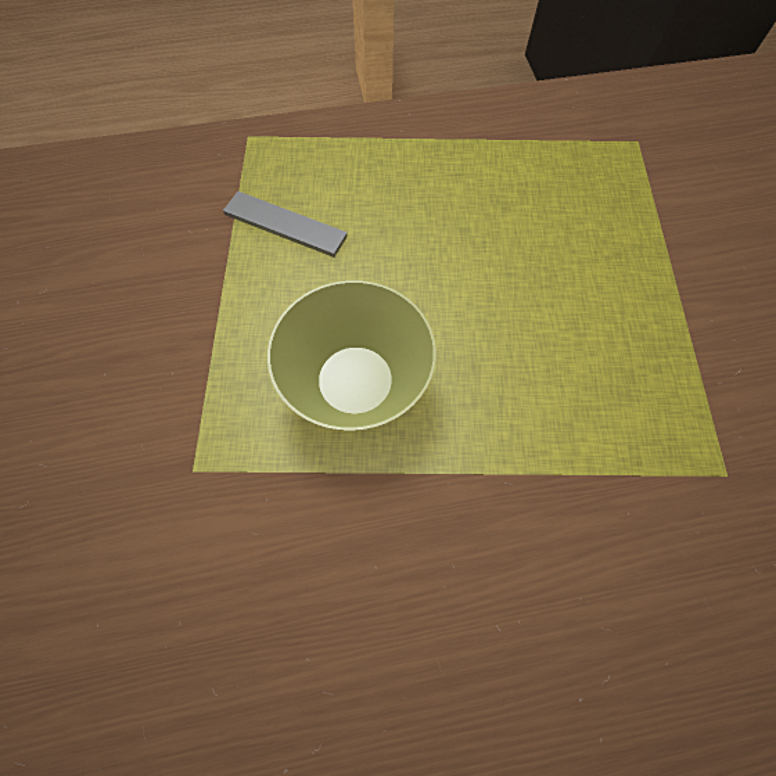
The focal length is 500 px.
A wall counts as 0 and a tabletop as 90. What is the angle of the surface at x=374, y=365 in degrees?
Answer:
around 90 degrees
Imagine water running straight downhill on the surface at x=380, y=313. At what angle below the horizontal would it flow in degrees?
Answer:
around 60 degrees
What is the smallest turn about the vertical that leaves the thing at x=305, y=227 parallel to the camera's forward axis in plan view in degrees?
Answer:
around 67 degrees
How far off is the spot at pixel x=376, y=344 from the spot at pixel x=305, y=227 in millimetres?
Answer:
around 140 mm
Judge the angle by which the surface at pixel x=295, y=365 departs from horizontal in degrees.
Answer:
around 59 degrees
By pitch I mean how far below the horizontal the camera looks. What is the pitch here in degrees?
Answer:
around 66 degrees
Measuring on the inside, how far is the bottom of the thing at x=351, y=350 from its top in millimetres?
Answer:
around 48 mm
